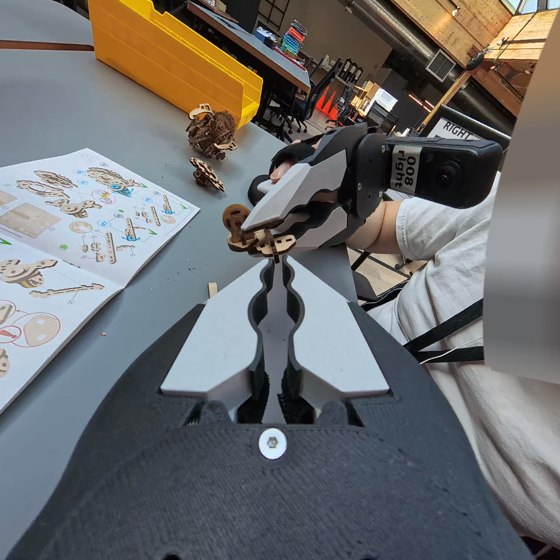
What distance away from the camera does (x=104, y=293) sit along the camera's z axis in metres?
0.17

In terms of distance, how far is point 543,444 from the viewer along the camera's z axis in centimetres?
21.4

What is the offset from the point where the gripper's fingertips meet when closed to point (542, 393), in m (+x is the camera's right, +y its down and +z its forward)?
(0.251, 0.123, 0.072)

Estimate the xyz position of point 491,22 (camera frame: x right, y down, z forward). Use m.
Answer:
(4.485, -5.457, 4.986)

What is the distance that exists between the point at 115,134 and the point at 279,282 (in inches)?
11.89

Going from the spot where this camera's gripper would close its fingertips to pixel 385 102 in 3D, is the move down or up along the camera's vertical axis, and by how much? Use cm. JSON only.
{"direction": "up", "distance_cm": 343.9}

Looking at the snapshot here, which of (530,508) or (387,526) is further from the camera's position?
(530,508)

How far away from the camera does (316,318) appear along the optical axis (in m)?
0.09

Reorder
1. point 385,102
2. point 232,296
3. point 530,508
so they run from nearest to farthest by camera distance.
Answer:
point 232,296 → point 530,508 → point 385,102

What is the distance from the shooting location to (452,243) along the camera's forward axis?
337mm

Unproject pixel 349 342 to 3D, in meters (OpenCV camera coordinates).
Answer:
(0.023, 0.021, 0.078)

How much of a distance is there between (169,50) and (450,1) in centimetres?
805.3

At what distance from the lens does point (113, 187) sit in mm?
256

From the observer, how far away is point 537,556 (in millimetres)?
355

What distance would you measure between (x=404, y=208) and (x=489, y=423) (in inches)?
12.16

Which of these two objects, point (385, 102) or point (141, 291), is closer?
point (141, 291)

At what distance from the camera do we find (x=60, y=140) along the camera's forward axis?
26.3 cm

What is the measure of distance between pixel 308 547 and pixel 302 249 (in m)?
0.17

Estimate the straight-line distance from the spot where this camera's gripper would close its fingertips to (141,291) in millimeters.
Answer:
127

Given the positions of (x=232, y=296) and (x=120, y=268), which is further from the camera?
(x=120, y=268)

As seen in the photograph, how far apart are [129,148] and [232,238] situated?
0.27 m

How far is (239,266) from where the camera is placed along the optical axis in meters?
0.28

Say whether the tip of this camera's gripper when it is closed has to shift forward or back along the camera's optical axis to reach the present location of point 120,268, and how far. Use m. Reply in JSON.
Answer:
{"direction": "forward", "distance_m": 0.044}

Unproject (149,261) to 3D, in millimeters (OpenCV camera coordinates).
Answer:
(-123, -17, 221)

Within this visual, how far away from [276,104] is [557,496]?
453.5 centimetres

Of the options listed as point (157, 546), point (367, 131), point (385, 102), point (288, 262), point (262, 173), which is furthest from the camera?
point (385, 102)

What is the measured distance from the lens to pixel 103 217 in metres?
0.22
